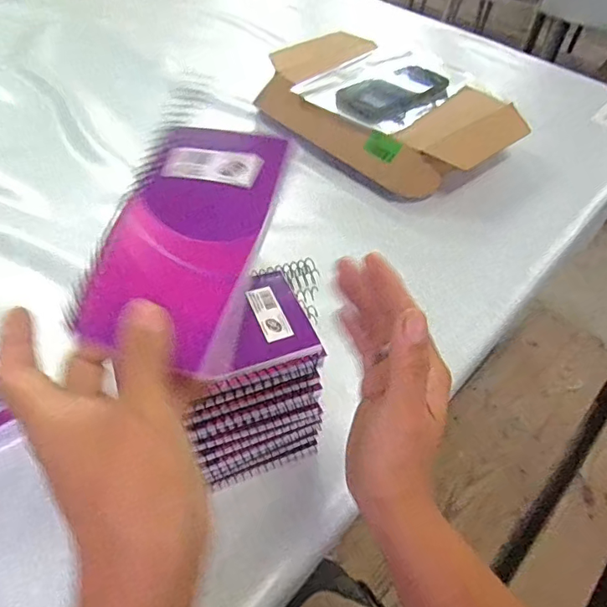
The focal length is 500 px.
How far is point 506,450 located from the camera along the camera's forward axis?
1130mm

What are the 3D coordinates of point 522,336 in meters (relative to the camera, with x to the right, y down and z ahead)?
(0.596, 0.088, 1.357)

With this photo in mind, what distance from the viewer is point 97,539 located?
0.596ft

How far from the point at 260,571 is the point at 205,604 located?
42 mm

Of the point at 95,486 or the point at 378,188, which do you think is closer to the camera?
the point at 95,486

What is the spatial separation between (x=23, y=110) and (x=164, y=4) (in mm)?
549

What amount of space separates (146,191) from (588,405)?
1.27 m

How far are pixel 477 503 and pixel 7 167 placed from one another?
105.4cm

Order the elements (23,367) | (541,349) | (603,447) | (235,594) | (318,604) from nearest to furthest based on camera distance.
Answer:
(23,367) → (235,594) → (318,604) → (603,447) → (541,349)

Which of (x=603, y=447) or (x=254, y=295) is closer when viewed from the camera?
(x=254, y=295)

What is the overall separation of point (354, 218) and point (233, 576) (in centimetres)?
43.1

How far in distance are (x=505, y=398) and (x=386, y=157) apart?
0.79 m

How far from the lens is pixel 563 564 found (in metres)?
1.02

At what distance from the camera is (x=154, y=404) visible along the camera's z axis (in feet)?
0.64

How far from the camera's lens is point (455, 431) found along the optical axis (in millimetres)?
1115

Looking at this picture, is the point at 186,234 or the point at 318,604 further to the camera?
the point at 318,604

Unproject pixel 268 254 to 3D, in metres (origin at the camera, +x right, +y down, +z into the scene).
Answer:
(-0.041, -0.057, 0.587)

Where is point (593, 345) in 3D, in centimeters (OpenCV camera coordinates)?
(76.1, 10.9, 131.0)

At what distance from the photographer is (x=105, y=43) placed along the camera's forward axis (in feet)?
3.18

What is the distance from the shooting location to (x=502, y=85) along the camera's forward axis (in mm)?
1020

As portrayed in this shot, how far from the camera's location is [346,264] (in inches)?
12.09

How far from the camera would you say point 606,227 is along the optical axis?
1.90 meters

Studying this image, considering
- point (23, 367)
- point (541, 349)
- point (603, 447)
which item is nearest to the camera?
point (23, 367)
